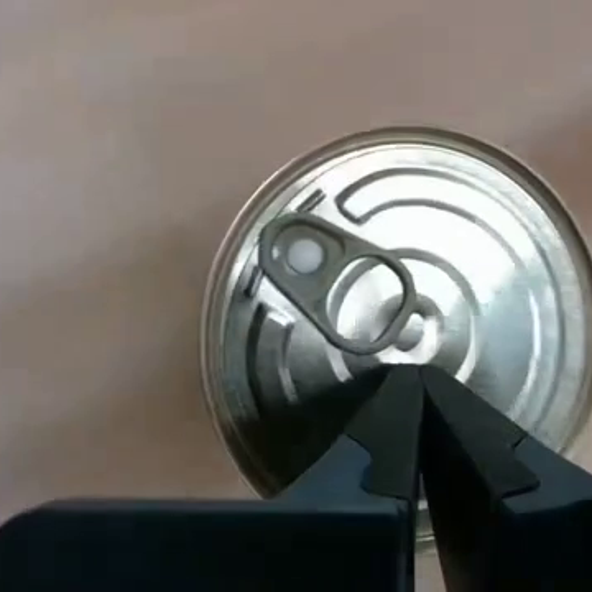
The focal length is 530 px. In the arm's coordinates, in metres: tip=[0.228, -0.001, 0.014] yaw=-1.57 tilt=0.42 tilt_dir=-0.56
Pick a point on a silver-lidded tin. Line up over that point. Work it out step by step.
Silver-lidded tin: pixel (403, 313)
Going straight down, the gripper lands at: (386, 374)
Error right in the picture ≈ 0.003 m
Error up in the picture ≈ 0.016 m
Picture right, in the arm's axes = (cos(yaw), sin(yaw)) = (cos(-1.57), sin(-1.57)) = (0.001, -1.000)
Picture up, in the arm's axes = (-sin(yaw), cos(yaw)) = (1.000, 0.001)
Move = error right * picture right + error up * picture up = 0.003 * (0.001, -1.000) + 0.016 * (1.000, 0.001) = (0.016, -0.003) m
New position = tip + move = (0.228, -0.001) + (0.016, -0.003) = (0.244, -0.004) m
Length of the move = sqrt(0.016^2 + (-0.003)^2) = 0.016 m
Lined up before the move (within 0.02 m)? 0.016 < 0.02, so yes
